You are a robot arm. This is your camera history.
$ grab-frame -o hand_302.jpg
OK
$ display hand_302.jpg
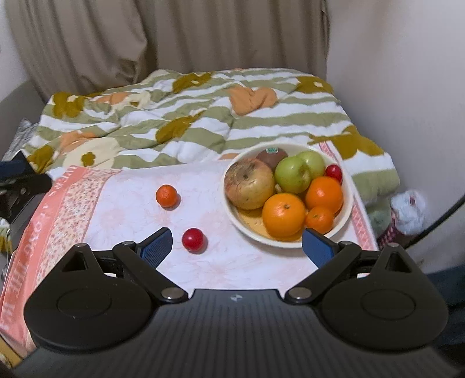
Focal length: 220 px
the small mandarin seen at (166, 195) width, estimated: 3.7 cm
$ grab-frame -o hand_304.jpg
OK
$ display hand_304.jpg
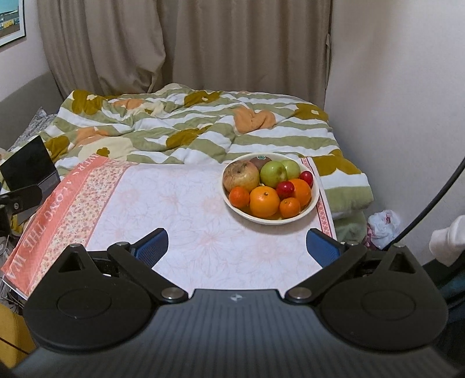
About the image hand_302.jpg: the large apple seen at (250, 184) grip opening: 6.9 cm
